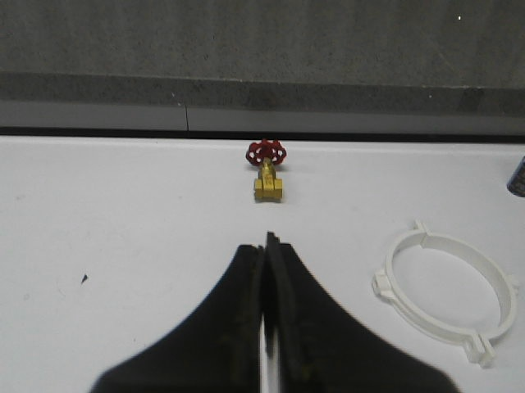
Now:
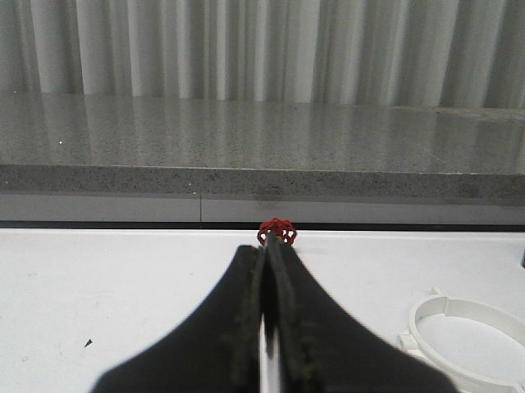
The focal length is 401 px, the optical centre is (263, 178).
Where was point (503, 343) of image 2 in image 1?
[470, 279]
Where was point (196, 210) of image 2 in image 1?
[182, 119]
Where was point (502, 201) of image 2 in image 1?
[504, 114]
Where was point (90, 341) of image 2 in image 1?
[86, 276]
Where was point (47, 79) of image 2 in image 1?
out of view
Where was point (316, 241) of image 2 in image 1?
[305, 157]
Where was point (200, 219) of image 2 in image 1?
[187, 127]
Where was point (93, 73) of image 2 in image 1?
out of view
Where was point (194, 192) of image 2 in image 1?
[179, 103]
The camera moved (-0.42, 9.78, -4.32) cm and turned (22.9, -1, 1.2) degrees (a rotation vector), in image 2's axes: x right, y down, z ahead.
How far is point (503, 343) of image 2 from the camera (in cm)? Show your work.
Same point in image 1: (470, 279)
Lens distortion: small
Without the rotation = (470, 279) rotated by (-22.9, 1, -1.2) degrees = (529, 477)
Disparity in y = 477 - 343 = 134 px
Pixels from centre = 477 - 178 = 299 px
Depth = (focal length * move down - pixels from centre * move ahead) / disparity = (401 * 9.78 - 299 * (-4.32)) / 134 = (3921.78 - (-1291.68)) / 134 = 5213.46 / 134 = 38.9 cm
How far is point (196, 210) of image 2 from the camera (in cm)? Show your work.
Same point in image 1: (182, 119)
Lens distortion: small
Without the rotation = (182, 119) rotated by (-22.9, 1, -1.2) degrees = (188, 284)
Disparity in y = 284 - 210 = 74 px
Pixels from centre = 284 - 178 = 106 px
Depth = (focal length * move down - pixels from centre * move ahead) / disparity = (401 * 9.78 - 106 * (-4.32)) / 74 = (3921.78 - (-457.92)) / 74 = 4379.7 / 74 = 59.2 cm
